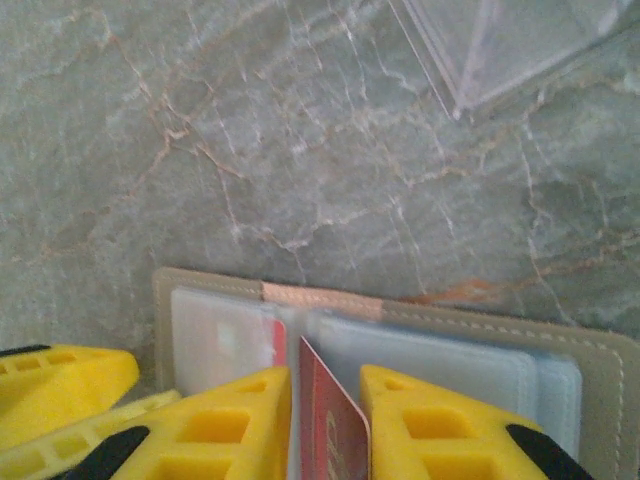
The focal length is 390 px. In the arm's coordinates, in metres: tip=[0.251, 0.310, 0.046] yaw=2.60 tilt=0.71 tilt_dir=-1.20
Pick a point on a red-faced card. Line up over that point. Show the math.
Red-faced card: pixel (334, 427)
Spot straight below the gripper: (332, 379)
Offset right in the image: about 0.002 m
Offset up in the image: about -0.011 m
Image right, in the arm's axes = (cos(yaw), sin(yaw)) = (cos(2.60), sin(2.60)) = (-0.857, 0.516)
Image up, in the arm's axes = (-sin(yaw), cos(yaw)) = (-0.516, -0.857)
Move = offset right * image right + offset up * image up = 0.002 * (-0.857, 0.516) + (-0.011) * (-0.516, -0.857) = (0.004, 0.010) m
Target = tip + move = (0.251, 0.310) + (0.004, 0.010) = (0.255, 0.320) m
Distance to move = sqrt(0.004^2 + 0.010^2) = 0.011 m
Lined up already (within 0.02 m)? 0.011 < 0.02, so yes
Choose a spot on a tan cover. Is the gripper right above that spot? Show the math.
Tan cover: pixel (607, 357)
Spot straight below the gripper: (332, 379)
Offset right in the image: about 0.057 m
Offset up in the image: about 0.008 m
Image right, in the arm's axes = (cos(yaw), sin(yaw)) = (cos(2.60), sin(2.60)) = (-0.857, 0.516)
Image up, in the arm's axes = (-sin(yaw), cos(yaw)) = (-0.516, -0.857)
Move = offset right * image right + offset up * image up = 0.057 * (-0.857, 0.516) + 0.008 * (-0.516, -0.857) = (-0.053, 0.023) m
Target = tip + move = (0.251, 0.310) + (-0.053, 0.023) = (0.198, 0.333) m
Distance to move = sqrt((-0.053)^2 + 0.023^2) = 0.058 m
Lined up (within 0.02 m)? 0.058 >= 0.02, so no
